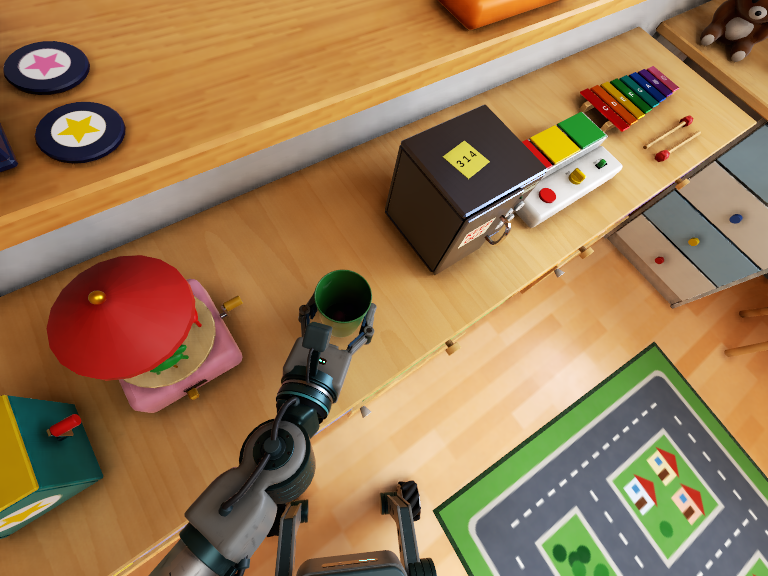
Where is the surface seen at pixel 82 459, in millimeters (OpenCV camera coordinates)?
(-372, 212, 440)

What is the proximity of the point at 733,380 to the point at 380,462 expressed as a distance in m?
1.50

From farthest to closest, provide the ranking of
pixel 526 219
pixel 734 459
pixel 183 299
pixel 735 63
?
pixel 734 459
pixel 735 63
pixel 526 219
pixel 183 299

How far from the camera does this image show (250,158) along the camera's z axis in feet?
1.97

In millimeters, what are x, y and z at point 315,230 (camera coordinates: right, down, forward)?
(-123, -103, 642)

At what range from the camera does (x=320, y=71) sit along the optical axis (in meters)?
0.26

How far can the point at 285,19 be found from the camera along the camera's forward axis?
10.91 inches

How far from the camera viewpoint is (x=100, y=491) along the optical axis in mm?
454

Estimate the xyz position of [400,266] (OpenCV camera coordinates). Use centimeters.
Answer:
(2.9, -3.8, 63.7)

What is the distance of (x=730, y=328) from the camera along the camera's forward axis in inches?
62.05

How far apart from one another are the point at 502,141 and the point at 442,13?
0.27 metres

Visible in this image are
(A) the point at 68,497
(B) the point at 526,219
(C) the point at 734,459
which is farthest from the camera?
(C) the point at 734,459

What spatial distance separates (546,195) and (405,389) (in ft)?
2.76

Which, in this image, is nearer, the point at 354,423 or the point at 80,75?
the point at 80,75

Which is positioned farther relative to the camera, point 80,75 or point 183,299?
point 183,299

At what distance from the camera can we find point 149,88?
23.3 centimetres

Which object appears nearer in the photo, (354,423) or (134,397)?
(134,397)

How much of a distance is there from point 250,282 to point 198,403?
19.6 cm

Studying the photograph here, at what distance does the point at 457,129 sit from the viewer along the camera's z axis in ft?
1.76

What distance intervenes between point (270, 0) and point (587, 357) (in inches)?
60.84

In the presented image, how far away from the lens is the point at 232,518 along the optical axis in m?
0.31

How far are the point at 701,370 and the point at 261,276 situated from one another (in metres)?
1.79

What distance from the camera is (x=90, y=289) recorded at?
1.187 feet
